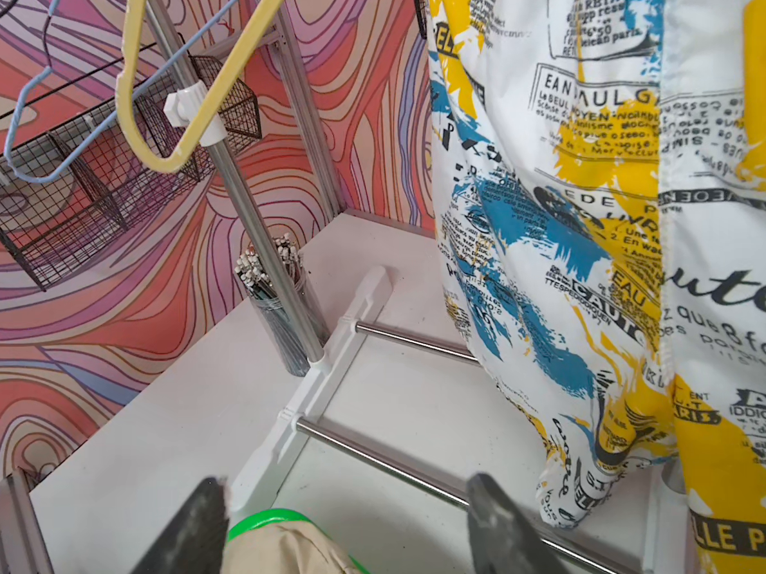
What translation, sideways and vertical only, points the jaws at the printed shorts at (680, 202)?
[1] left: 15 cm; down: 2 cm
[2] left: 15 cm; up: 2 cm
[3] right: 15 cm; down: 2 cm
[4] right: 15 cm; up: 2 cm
[4]
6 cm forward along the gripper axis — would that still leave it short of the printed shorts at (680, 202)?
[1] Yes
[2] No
[1]
